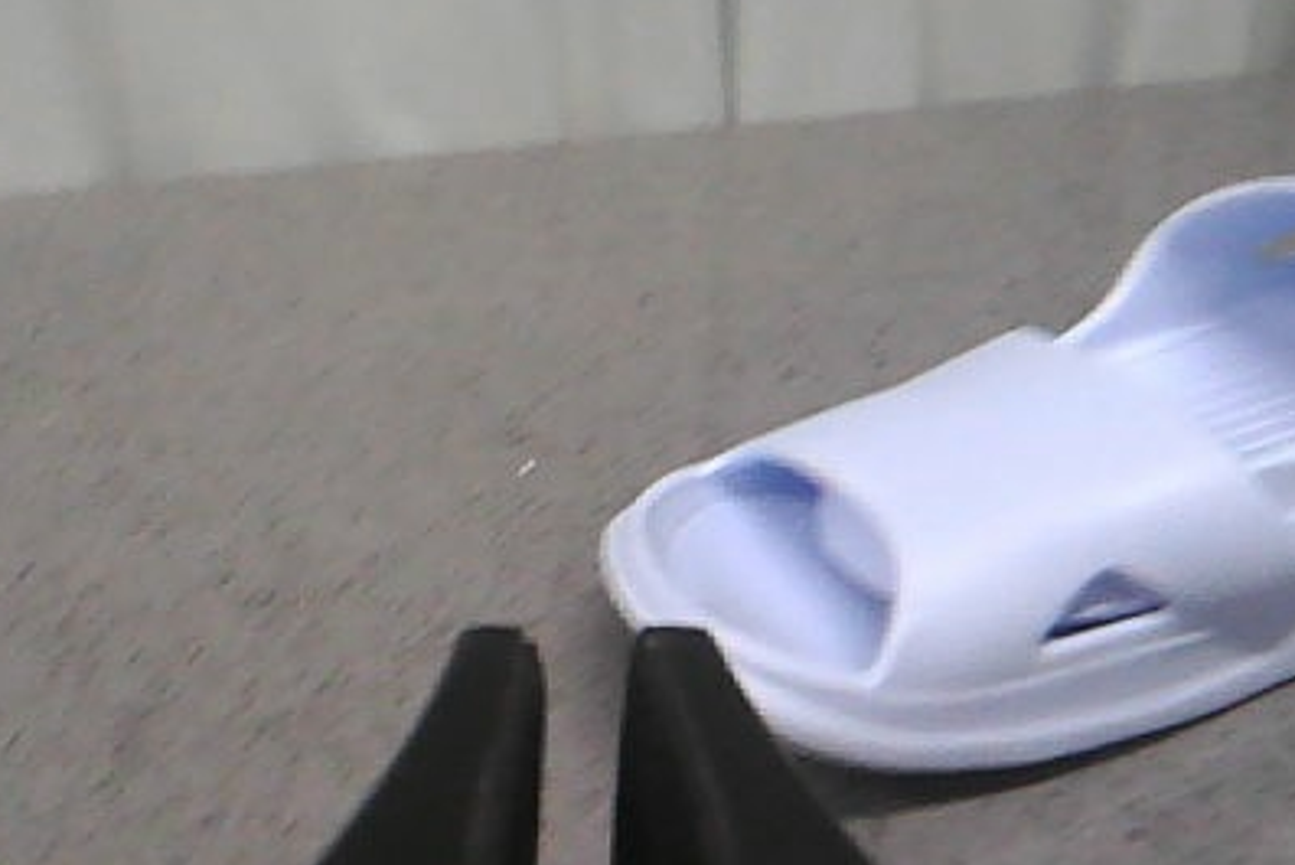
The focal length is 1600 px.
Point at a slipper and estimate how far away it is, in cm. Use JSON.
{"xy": [1058, 546], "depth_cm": 31.1}
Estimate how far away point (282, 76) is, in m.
0.625
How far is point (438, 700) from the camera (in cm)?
9.9
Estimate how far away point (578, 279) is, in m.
0.542
